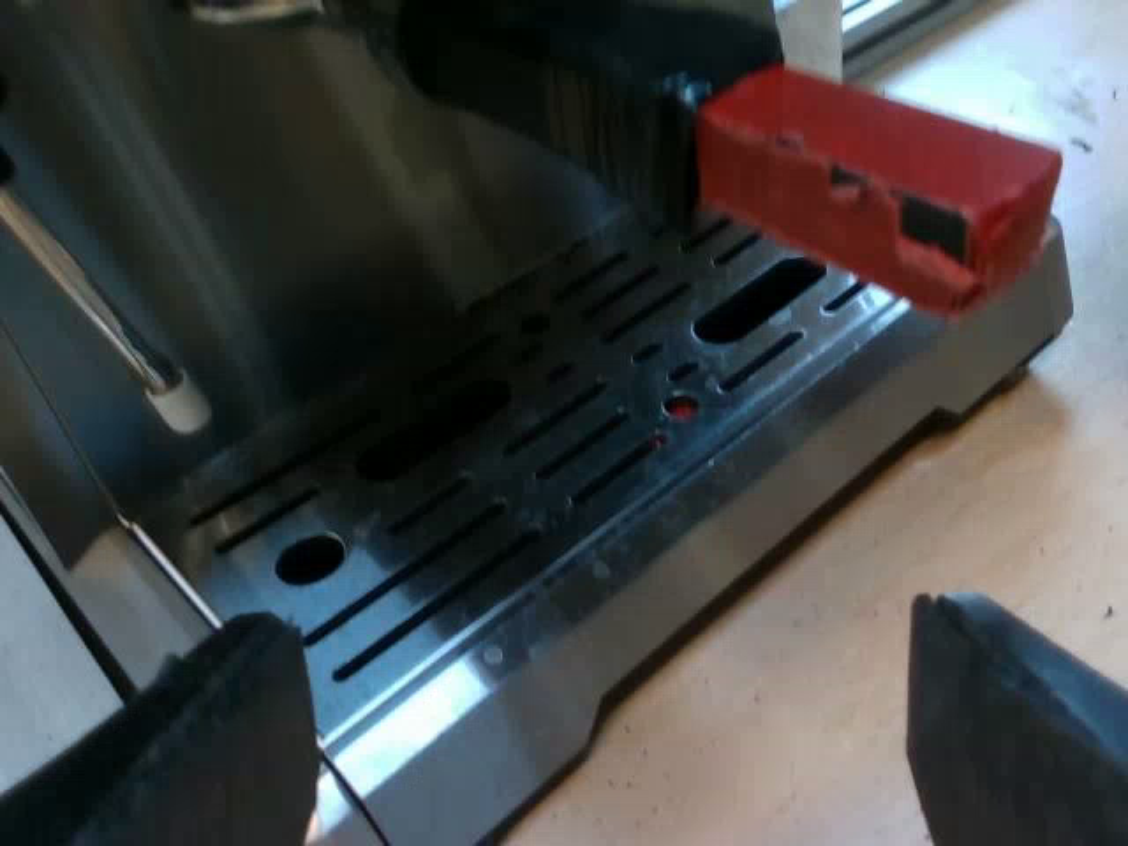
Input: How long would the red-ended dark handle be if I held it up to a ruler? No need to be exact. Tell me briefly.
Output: I'd say 5 cm.
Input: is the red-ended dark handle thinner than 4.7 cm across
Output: Yes
